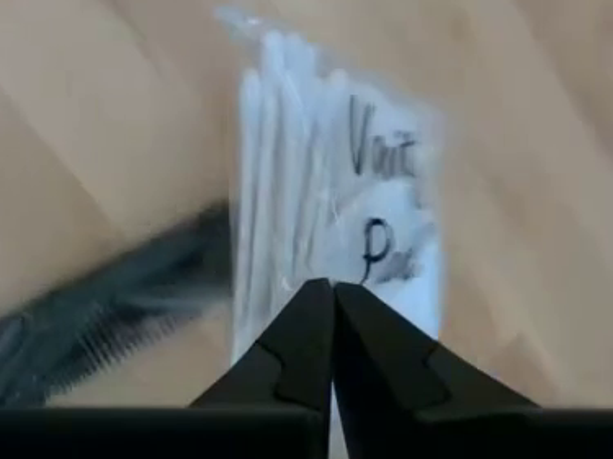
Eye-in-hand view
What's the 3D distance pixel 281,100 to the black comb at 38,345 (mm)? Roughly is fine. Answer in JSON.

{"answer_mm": 102}

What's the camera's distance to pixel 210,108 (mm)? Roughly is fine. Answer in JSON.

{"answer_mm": 160}

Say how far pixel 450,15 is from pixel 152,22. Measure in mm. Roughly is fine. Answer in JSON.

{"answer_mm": 97}

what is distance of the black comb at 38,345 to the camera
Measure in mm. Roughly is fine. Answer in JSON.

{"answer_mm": 153}

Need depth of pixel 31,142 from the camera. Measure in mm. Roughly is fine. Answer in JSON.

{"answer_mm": 149}

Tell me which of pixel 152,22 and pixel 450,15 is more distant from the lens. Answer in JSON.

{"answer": "pixel 450,15"}

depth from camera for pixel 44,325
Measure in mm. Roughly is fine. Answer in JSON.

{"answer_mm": 154}

